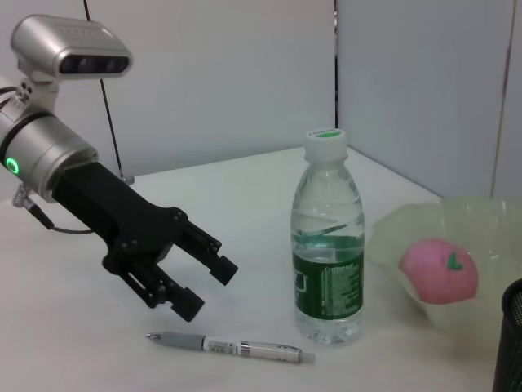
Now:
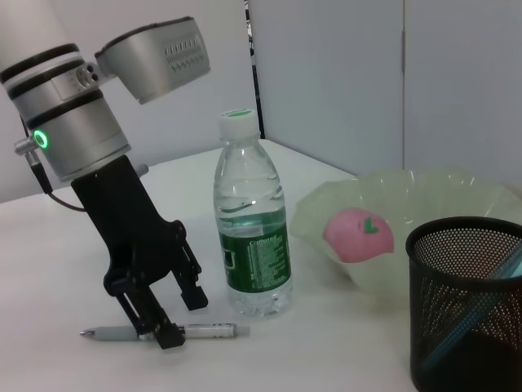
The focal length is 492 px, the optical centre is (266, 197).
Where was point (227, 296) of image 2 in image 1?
[293, 315]
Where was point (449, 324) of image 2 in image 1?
out of view
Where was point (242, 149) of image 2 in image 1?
[327, 171]
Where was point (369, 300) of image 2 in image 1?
[445, 341]
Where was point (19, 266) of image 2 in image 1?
[95, 255]
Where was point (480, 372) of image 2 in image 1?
out of view
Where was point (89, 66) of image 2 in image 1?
moved
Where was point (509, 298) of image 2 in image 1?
out of view
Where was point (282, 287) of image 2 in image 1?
[353, 316]
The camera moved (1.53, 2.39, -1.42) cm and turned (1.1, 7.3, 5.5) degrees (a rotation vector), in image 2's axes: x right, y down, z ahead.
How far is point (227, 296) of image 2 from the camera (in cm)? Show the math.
Match in image 1: (293, 315)
Lens distortion: small
Corrected for the turn = (293, 315) rotated by (-1.1, -7.3, -5.5) degrees = (242, 325)
Shift in y = 325 - 296 = 29 px
Pixels from centre = 325 - 197 = 128 px
Depth = (focal length × move down - pixels from centre × move ahead) / shift = (492 × 2.39 - 128 × (-1.42)) / 29 = (1175.88 - (-181.76)) / 29 = 1357.64 / 29 = 46.8 cm
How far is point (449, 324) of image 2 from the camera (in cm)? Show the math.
Match in image 1: out of view, so can't triangulate
Depth ≈ 30.2 cm
